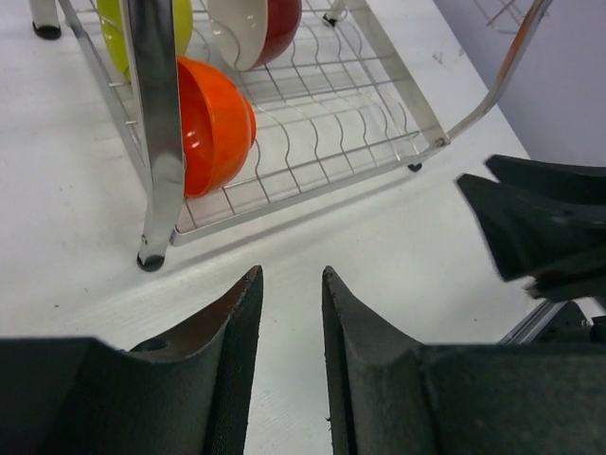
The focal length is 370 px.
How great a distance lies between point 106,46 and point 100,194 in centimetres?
14.6

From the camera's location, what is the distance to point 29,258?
29.8 cm

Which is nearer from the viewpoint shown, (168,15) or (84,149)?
(168,15)

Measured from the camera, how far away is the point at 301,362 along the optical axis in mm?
366

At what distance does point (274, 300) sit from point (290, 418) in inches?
4.35

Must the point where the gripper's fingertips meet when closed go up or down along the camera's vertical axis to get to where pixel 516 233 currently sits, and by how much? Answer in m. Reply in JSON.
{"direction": "up", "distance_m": 0.022}

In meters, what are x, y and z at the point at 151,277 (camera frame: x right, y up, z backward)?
(-0.142, -0.042, -0.333)

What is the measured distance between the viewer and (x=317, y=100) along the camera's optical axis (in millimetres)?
502

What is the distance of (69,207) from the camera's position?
0.324 meters

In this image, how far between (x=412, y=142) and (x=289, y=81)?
20.5cm

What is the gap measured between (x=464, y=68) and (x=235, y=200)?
56.0 centimetres

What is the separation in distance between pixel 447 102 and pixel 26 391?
0.700 metres

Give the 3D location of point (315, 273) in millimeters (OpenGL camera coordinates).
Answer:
(7, -47, -408)

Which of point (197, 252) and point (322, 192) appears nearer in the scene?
point (197, 252)

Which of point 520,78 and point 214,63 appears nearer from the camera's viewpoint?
point 214,63

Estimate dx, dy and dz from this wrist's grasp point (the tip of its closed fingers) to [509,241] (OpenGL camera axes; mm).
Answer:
(143, 17, -98)

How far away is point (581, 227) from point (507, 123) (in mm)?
594

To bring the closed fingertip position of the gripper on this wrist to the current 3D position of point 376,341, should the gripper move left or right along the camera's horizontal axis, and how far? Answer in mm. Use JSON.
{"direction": "right", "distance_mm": 23}

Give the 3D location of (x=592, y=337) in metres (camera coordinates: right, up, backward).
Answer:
(0.365, -0.138, -0.470)

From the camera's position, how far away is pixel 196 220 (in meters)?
0.371

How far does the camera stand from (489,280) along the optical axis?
1.724 ft

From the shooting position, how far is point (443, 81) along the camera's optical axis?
0.654 metres

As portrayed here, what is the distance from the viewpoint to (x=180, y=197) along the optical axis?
232 millimetres

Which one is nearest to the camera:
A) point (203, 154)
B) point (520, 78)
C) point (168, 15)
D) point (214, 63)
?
point (168, 15)

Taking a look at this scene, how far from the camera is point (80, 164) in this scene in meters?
0.339

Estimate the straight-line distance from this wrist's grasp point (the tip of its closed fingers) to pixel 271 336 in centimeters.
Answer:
23.0

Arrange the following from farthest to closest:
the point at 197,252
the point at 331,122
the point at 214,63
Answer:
the point at 331,122
the point at 214,63
the point at 197,252
